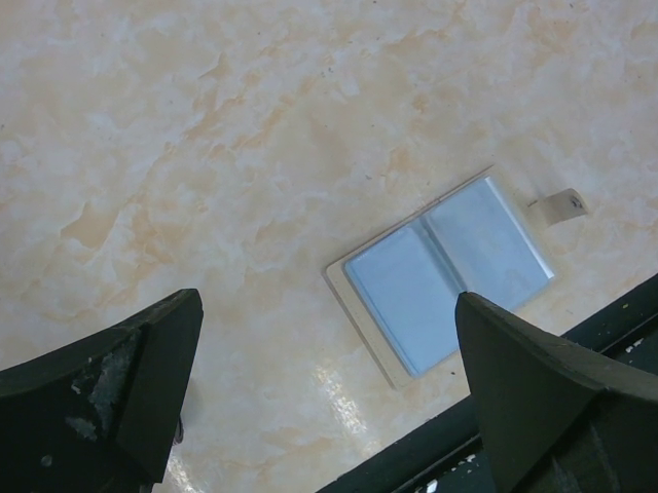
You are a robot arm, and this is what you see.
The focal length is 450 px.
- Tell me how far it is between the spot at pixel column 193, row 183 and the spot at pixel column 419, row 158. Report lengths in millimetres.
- My estimate is 171 millimetres.
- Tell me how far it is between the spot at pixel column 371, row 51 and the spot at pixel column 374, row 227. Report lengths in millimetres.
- My estimate is 139 millimetres.
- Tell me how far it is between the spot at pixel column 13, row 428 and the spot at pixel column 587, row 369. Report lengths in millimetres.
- My estimate is 95 millimetres.
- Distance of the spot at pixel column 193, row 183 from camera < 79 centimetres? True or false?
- True
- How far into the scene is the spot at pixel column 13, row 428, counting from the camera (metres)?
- Looks like 0.062 metres.
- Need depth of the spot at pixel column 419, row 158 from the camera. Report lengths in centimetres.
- The depth is 34.1 centimetres.
